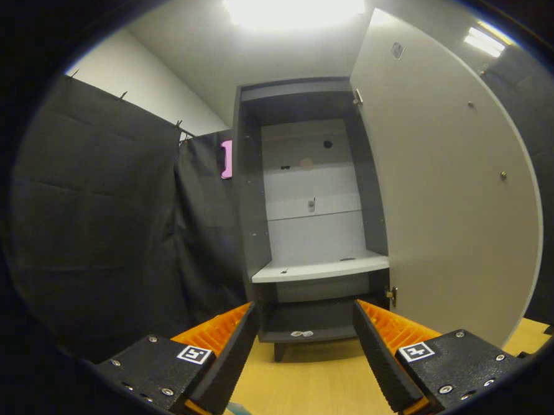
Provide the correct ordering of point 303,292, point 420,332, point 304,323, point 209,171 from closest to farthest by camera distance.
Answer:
1. point 420,332
2. point 304,323
3. point 303,292
4. point 209,171

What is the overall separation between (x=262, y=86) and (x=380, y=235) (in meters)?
0.644

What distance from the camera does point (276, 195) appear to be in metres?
0.765

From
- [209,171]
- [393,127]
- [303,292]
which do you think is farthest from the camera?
[209,171]

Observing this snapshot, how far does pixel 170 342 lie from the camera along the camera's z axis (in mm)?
69

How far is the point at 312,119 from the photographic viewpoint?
77.1 centimetres

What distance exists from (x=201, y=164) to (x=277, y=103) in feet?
2.321

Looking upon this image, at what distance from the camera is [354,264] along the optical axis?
1.487 ft

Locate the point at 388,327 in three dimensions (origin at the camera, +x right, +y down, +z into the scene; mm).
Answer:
(62, 79, 84)

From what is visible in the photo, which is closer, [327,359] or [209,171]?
[327,359]

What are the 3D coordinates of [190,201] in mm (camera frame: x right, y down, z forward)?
(-484, -43, 1067)

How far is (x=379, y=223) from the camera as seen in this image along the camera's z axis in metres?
0.524

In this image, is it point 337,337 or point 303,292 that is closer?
point 337,337

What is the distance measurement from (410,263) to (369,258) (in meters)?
0.185

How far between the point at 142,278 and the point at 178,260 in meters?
0.252

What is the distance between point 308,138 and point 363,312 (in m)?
0.793

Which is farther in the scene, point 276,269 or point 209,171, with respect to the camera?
point 209,171

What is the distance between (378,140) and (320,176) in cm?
34.5

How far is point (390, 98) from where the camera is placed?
0.307m

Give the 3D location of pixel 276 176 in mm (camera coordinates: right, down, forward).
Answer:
(-5, -139, 780)

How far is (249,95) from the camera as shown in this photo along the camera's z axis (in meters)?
0.548

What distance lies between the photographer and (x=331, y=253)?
0.666 meters

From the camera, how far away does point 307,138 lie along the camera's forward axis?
78.8 cm
